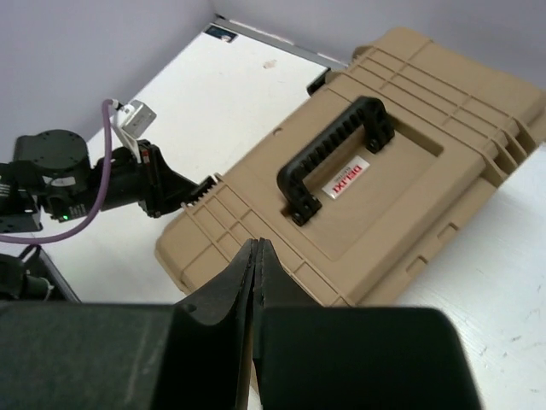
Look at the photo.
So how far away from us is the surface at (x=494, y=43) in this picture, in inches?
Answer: 19.7 inches
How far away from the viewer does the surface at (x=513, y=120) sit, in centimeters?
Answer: 34.3 centimeters
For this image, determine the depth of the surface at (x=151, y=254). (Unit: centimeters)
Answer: 64.0 centimeters
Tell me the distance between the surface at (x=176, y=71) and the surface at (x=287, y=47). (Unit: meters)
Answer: 0.299 meters
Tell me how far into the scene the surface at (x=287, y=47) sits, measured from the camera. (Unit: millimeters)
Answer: 807 millimeters
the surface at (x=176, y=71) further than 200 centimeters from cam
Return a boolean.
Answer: false
